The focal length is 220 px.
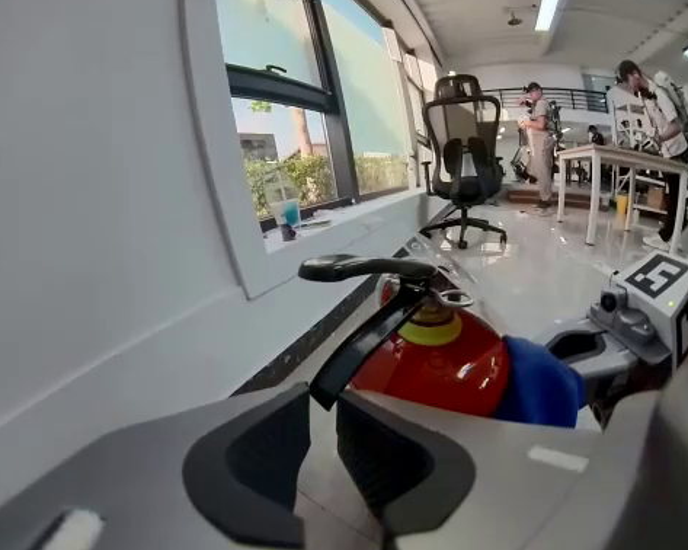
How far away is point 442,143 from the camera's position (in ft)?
4.52

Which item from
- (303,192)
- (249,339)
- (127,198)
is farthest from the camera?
(303,192)

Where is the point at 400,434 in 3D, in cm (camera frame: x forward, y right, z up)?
(6.4, 2.0, -5.3)

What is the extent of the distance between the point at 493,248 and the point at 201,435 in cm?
182.1

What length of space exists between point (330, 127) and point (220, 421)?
1.50 metres

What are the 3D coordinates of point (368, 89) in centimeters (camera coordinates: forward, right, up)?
(159.9, 25.3, 162.1)

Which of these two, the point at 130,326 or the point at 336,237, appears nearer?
the point at 130,326

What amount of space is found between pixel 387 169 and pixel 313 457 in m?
2.19

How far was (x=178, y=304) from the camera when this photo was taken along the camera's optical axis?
375 mm

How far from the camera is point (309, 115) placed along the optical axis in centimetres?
111.0

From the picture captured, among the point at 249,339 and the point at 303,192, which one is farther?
the point at 303,192

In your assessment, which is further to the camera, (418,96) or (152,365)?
(418,96)

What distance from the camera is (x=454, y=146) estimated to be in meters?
1.33

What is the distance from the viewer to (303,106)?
3.403 feet

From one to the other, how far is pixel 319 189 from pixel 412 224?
725 mm

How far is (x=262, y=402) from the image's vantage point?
3.01 inches

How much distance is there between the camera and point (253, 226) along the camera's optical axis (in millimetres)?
501

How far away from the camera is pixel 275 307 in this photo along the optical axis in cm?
58.8

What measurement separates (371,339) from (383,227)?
3.538ft

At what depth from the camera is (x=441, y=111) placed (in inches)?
48.23

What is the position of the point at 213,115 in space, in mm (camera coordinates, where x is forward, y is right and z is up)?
(371, -279, 357)

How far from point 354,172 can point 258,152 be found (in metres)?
0.64

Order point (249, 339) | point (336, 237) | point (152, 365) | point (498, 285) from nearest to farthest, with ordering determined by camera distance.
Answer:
point (152, 365)
point (249, 339)
point (336, 237)
point (498, 285)
